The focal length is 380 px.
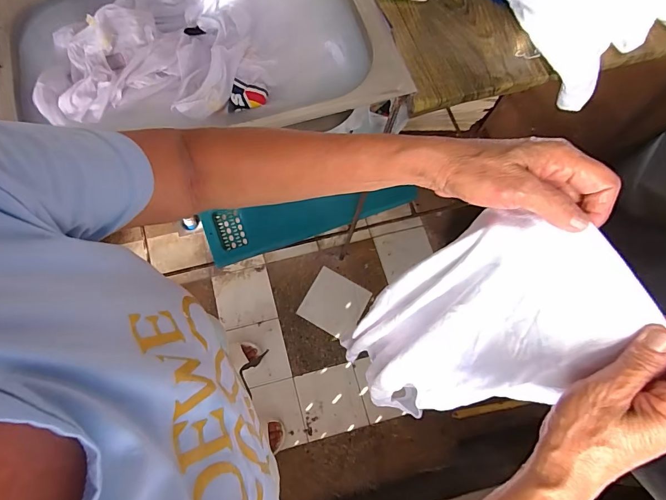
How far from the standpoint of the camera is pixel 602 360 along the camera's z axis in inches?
11.18

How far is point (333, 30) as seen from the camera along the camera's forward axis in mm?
624

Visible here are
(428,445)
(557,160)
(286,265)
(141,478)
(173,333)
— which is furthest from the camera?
(286,265)

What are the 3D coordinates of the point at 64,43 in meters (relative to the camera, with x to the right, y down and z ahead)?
(-0.431, -0.329, 0.565)

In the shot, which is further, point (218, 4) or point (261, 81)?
point (218, 4)

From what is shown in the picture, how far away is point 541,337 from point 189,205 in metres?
0.32

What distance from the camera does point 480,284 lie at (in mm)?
363

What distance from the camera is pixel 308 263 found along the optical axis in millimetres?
1347

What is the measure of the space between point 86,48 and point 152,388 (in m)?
0.61

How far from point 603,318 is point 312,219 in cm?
85.9

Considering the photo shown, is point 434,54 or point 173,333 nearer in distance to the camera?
point 173,333

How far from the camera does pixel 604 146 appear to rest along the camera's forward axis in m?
1.06

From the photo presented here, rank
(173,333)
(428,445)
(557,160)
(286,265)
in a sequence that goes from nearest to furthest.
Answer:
(173,333), (557,160), (428,445), (286,265)

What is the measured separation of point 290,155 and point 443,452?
1.14 m

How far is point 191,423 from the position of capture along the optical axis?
205 millimetres

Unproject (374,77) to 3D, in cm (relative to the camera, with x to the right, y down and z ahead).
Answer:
(5.8, -25.8, 57.9)

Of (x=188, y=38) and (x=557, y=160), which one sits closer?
(x=557, y=160)

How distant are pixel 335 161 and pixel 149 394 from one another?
0.21 metres

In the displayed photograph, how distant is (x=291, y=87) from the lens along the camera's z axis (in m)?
0.59

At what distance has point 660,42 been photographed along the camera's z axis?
0.65 meters

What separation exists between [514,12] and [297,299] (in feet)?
3.14

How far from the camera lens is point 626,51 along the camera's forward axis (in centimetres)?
63.7

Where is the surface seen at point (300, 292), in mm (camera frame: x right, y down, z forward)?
(-120, 148, 1309)
